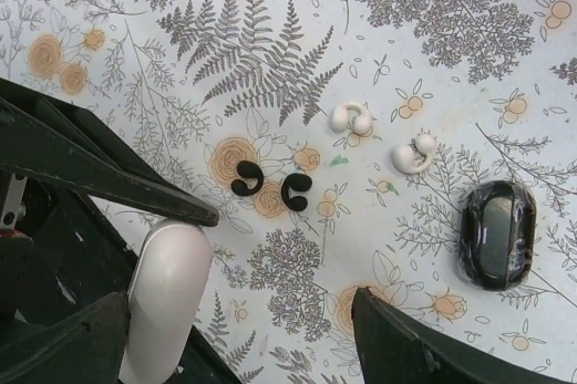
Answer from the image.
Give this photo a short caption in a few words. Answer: Earbuds and cases on a floral surface
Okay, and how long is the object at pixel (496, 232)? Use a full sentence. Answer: Lengthwise, the object at pixel (496, 232) comes in at around 66 millimeters.
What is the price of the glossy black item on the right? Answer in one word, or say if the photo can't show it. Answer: Unknown
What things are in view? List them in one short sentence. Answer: There are two small black earbud-like clips, two white ones, a glossy black case, a white rounded case held by a black gripper, and a floral-patterned surface.
